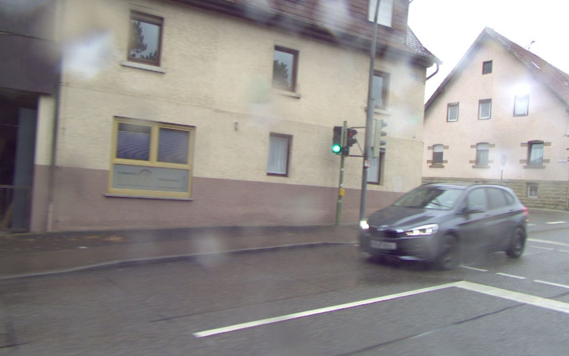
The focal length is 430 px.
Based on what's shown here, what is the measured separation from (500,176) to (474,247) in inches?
874

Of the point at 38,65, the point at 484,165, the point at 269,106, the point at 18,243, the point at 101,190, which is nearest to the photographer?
the point at 18,243

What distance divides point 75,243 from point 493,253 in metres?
8.70

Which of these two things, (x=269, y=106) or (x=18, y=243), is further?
(x=269, y=106)

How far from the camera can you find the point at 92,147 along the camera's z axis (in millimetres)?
10382

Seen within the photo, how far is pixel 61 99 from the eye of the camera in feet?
32.8

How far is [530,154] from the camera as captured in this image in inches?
1083

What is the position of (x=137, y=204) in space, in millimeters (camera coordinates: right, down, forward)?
(-3829, 662, 10986)

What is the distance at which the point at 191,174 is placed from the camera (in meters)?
11.7

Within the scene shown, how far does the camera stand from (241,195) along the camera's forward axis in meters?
12.4

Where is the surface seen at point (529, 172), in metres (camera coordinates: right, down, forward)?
(15.00, -0.32, 27.17)

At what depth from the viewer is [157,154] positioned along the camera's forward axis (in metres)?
11.3

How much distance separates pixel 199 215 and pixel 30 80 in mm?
5160

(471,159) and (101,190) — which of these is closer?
(101,190)

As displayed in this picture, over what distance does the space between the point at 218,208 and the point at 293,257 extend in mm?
2882

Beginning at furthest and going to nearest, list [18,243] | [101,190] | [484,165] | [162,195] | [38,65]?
[484,165] > [162,195] > [101,190] > [38,65] > [18,243]

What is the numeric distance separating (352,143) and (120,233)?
794 centimetres

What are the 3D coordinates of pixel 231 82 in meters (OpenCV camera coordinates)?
(-1.55, -2.63, 12.24)

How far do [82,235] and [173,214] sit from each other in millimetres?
2534

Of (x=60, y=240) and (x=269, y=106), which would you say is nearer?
(x=60, y=240)

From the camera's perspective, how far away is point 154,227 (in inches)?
427

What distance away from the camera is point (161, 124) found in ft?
37.1

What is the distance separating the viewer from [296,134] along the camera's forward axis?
13.3m
